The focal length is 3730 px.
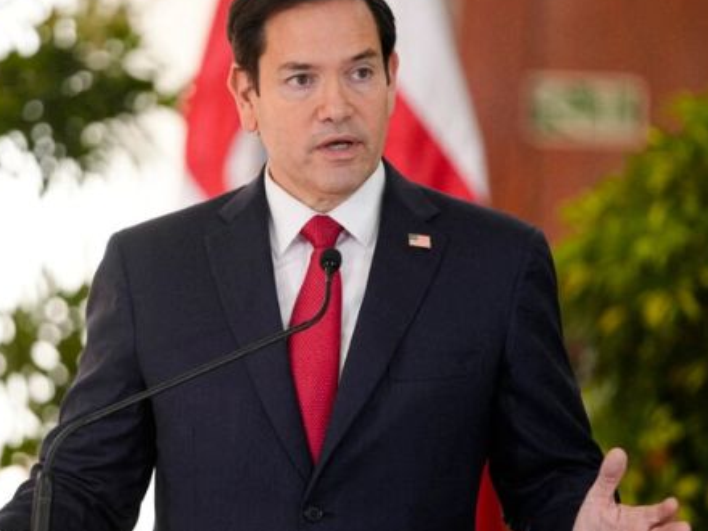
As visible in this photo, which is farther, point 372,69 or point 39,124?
point 39,124

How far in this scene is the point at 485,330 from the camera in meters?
4.80

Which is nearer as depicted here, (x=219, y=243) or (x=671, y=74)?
(x=219, y=243)

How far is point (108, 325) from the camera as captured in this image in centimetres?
500

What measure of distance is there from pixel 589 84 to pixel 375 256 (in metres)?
6.89

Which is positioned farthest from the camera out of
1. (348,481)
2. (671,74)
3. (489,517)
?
(671,74)

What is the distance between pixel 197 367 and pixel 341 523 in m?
0.30

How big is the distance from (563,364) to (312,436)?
366mm

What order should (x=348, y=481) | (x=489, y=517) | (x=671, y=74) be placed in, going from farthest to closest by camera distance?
(x=671, y=74) > (x=489, y=517) > (x=348, y=481)

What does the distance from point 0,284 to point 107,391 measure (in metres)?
5.59

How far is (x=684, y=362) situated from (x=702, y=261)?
313mm

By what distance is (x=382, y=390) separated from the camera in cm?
470

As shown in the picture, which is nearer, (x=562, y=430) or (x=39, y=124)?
(x=562, y=430)

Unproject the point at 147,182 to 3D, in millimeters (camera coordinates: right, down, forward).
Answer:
(-614, -246, 11077)

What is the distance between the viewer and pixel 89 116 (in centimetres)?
841

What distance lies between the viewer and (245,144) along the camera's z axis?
8.06 metres

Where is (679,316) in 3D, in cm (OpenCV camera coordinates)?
(73, 11, 843)

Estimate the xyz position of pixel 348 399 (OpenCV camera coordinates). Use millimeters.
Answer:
(-7, 167, 4641)

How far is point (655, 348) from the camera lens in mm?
8481

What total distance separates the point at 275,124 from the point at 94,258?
206 inches

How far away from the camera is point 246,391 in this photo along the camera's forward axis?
4752 mm

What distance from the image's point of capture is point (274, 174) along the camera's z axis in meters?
5.06

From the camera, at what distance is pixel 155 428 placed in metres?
5.00
